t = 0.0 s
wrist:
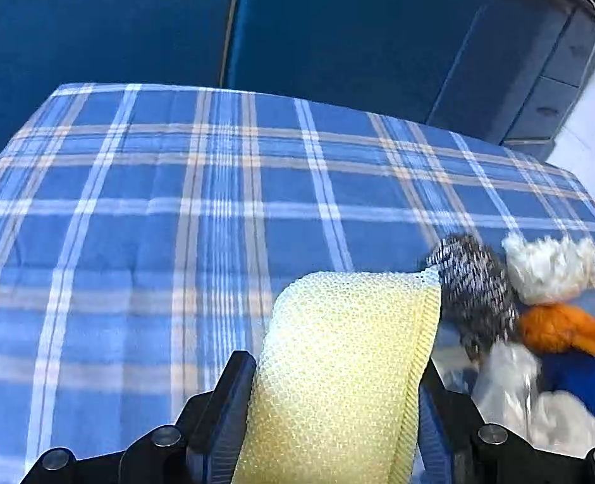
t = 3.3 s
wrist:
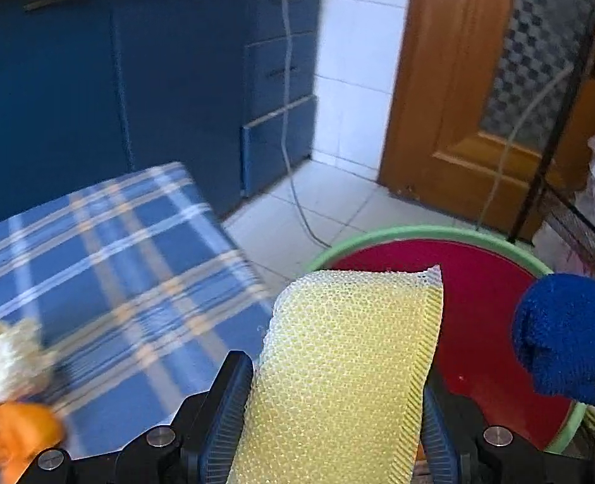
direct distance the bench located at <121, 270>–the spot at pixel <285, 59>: 1009 millimetres
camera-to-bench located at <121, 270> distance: 268 millimetres
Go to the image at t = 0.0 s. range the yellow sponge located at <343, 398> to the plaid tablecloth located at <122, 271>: 140 millimetres
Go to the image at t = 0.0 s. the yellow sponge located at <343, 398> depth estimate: 96 millimetres
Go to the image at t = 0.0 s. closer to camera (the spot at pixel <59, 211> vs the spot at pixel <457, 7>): the spot at pixel <59, 211>
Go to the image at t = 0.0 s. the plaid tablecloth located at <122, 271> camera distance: 187 millimetres
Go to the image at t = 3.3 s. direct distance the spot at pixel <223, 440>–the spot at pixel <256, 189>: 1205 millimetres
